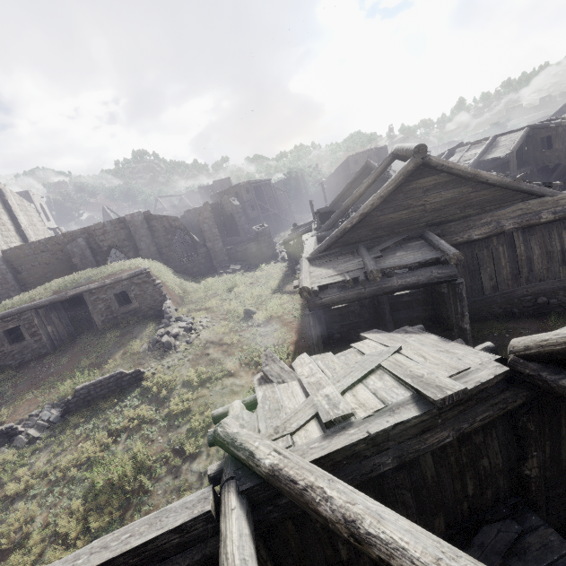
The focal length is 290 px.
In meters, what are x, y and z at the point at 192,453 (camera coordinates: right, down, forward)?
(-2.80, 5.26, 8.86)

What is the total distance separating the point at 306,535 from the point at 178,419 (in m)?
7.00

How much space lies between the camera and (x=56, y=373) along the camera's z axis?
14.0 meters

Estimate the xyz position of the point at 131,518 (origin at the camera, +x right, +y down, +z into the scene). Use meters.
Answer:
(-3.96, 6.16, 7.49)

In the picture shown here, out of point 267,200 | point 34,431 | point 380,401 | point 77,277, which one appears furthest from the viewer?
point 267,200

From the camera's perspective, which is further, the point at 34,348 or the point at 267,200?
the point at 267,200

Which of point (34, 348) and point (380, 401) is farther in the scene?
point (34, 348)

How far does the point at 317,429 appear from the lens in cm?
439

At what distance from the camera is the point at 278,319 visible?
14.2 meters

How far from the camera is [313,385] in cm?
556

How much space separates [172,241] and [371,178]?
17602 millimetres

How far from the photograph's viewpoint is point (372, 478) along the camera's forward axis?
14.5 feet

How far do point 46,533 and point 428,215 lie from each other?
14680mm

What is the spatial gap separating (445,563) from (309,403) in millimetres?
2887

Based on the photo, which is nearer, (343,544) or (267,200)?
(343,544)

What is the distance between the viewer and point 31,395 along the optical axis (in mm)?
12851

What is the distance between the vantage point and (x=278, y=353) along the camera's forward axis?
1107 cm

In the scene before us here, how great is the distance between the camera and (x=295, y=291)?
704 inches

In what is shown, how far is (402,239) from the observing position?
32.8 feet

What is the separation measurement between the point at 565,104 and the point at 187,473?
6960cm

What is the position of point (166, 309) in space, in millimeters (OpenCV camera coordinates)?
(-6431, 1481, 15819)

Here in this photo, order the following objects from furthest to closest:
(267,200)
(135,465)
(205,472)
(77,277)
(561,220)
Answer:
(267,200), (77,277), (561,220), (135,465), (205,472)

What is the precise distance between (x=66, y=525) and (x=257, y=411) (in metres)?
6.86
